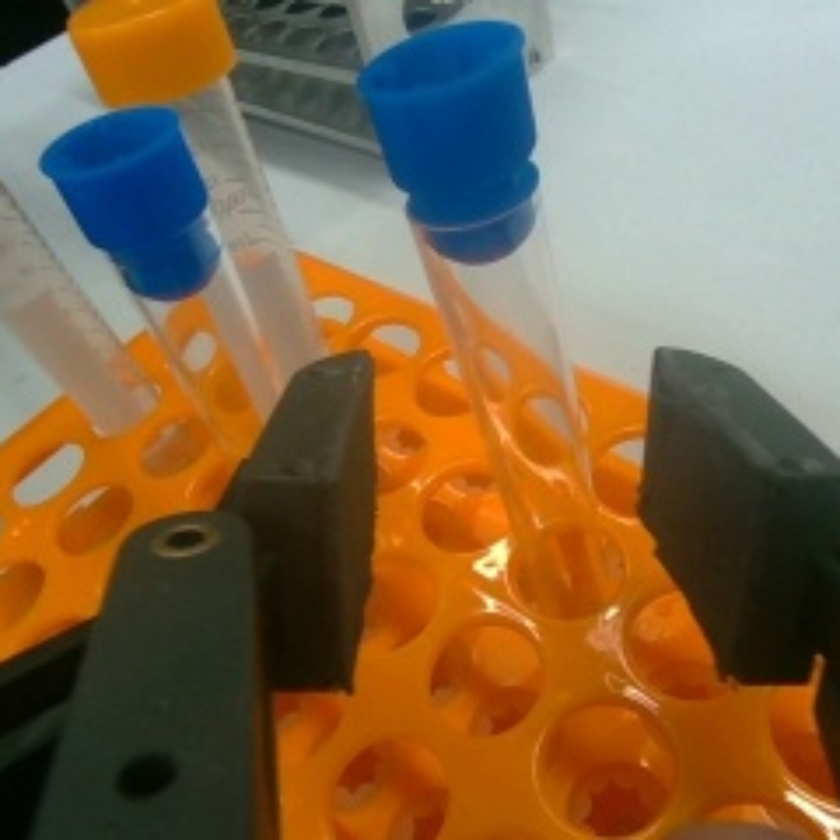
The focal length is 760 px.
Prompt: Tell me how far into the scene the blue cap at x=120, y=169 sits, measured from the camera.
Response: Around 8.2 cm

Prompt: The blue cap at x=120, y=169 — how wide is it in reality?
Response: Around 1.5 cm

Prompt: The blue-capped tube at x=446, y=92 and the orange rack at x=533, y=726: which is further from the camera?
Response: The orange rack

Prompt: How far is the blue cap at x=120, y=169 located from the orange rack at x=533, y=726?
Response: Around 9.1 cm

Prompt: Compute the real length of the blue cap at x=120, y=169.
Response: Around 2.2 cm

